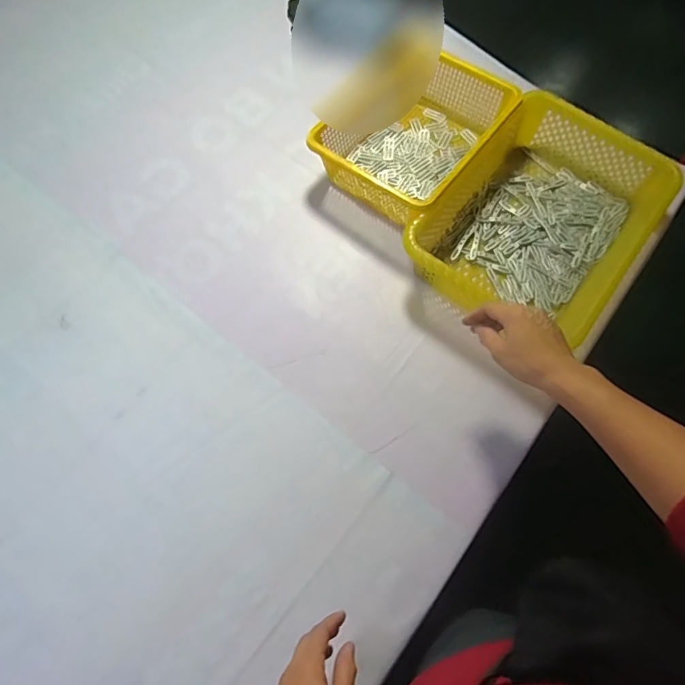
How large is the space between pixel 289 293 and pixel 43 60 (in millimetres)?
635

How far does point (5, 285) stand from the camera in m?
0.678

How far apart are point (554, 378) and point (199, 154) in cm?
63.7

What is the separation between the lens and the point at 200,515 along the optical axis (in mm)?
573

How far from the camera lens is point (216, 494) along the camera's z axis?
584 mm

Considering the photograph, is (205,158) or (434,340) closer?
(434,340)

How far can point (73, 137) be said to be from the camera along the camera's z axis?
2.548 feet

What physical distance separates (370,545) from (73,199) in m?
0.660

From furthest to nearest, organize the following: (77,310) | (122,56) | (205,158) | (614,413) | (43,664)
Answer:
1. (122,56)
2. (205,158)
3. (77,310)
4. (43,664)
5. (614,413)

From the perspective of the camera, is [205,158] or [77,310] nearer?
[77,310]

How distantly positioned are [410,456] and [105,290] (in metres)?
0.486

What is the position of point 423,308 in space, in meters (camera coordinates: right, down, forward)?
(0.116, -0.048, 0.675)

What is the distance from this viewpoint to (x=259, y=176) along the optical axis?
0.754 meters

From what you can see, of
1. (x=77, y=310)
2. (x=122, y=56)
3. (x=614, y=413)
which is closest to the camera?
(x=614, y=413)

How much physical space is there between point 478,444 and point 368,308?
0.776ft

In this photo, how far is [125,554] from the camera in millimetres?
547

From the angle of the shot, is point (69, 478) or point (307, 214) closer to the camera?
point (69, 478)

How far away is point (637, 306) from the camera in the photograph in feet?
3.845

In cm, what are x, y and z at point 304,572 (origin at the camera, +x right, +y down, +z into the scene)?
(-4.4, 27.1, 55.7)

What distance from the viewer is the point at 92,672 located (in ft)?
1.674

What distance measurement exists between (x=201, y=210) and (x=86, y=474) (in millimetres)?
407

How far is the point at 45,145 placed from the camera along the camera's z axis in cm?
76.8

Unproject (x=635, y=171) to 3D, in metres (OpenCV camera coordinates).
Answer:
(0.436, -0.254, 0.705)
